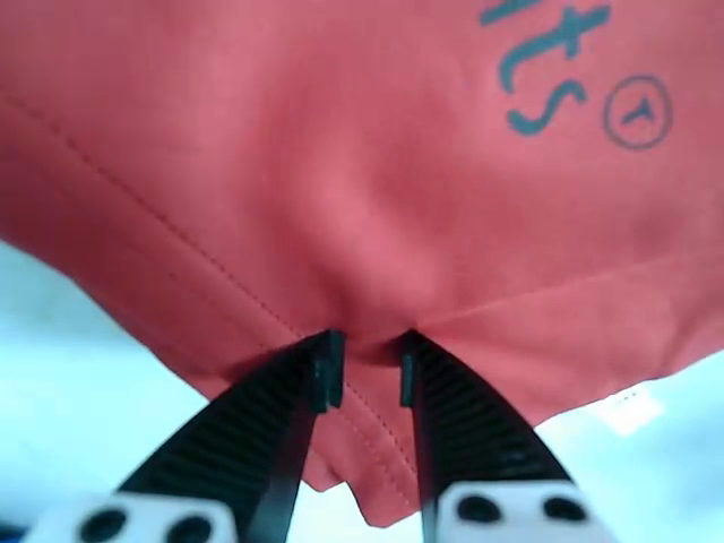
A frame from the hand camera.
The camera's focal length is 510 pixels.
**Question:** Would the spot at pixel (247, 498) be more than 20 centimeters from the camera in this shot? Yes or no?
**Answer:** No.

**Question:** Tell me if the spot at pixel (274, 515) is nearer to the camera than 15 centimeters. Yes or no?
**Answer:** Yes.

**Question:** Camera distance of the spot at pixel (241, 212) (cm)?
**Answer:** Maybe 11.7 centimeters.

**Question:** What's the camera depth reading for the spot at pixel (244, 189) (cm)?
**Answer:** 11.5 centimeters or so.

